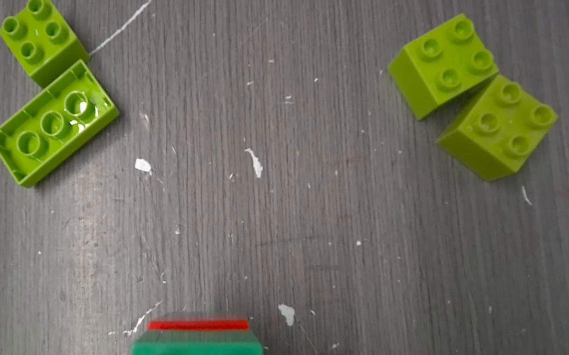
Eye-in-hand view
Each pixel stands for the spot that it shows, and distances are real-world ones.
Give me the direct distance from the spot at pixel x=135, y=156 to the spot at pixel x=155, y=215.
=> Around 33 mm.
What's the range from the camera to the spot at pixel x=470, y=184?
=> Somewhere near 205 mm.
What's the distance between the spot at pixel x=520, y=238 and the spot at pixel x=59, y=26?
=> Best guess: 252 mm.
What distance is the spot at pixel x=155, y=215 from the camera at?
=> I'd say 178 mm.
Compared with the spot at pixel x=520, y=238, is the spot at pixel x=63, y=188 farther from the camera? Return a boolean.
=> false
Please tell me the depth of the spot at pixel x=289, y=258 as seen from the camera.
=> I'd say 183 mm.
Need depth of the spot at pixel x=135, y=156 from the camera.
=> About 183 mm from the camera.
